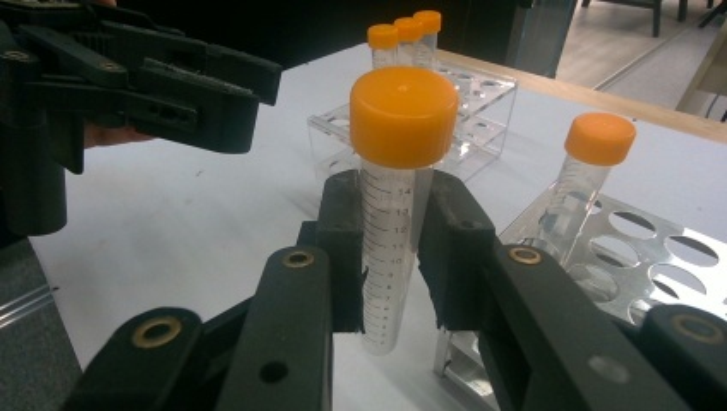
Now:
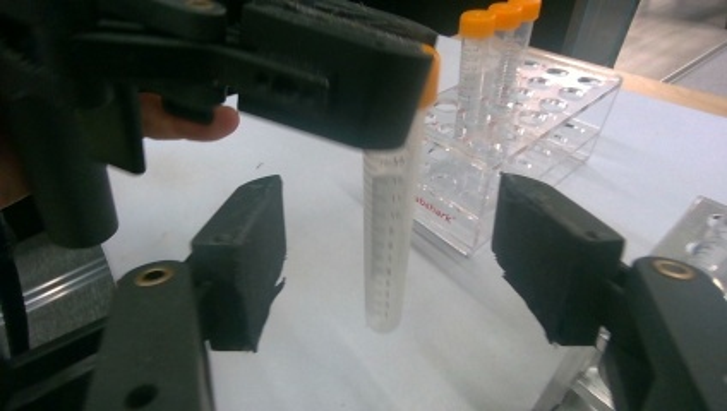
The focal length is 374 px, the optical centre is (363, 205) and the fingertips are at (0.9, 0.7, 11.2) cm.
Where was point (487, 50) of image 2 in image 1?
[395, 59]
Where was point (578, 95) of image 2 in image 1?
[481, 96]
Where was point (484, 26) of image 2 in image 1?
[388, 38]
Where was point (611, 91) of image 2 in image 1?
[508, 93]
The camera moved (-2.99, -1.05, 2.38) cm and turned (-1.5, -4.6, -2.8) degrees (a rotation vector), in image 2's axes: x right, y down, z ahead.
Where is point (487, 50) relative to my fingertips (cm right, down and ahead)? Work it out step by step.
Match in image 1: (395, 59)
Lens distortion: small
Corrected for the turn = (395, 59) rotated by (1.5, 4.6, 2.8) degrees = (434, 48)
Parallax in x = 434 - 487 = -53 px
Pixels from centre = 434 - 363 = 71 px
Depth = (focal length * move right - pixels from centre * move ahead) / parallax = (374 * (-2.99) - 71 * 2.38) / (-53) = (-1118.26 - 168.98) / (-53) = -1287.24 / (-53) = 24.3 cm
Right of the camera = (x - centre x) * depth / focal length = (487 - 363) * 24.3 / 374 = 8.1 cm
Down from the camera = (y - centre y) * depth / focal length = (50 - 205) * 24.3 / 374 = -10.1 cm
From the fingertips = (right, down, depth) - fingertips = (8.1, -10.1, 24.3) - (0.9, 0.7, 11.2) = (7.2, -10.8, 13.1) cm
Between the fingers? no
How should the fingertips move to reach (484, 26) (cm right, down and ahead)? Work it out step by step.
Match in image 1: (388, 38)
Lens distortion: small
Corrected for the turn = (388, 38) rotated by (1.5, 4.6, 2.8) degrees = (427, 27)
Parallax in x = 427 - 484 = -57 px
Pixels from centre = 427 - 363 = 64 px
Depth = (focal length * move right - pixels from centre * move ahead) / parallax = (374 * (-2.99) - 64 * 2.38) / (-57) = (-1118.26 - 152.32) / (-57) = -1270.58 / (-57) = 22.3 cm
Right of the camera ~ 7.3 cm
Down from the camera ~ -10.8 cm
From the fingertips = (right, down, depth) - fingertips = (7.3, -10.8, 22.3) - (0.9, 0.7, 11.2) = (6.4, -11.5, 11.1) cm
Between the fingers? no
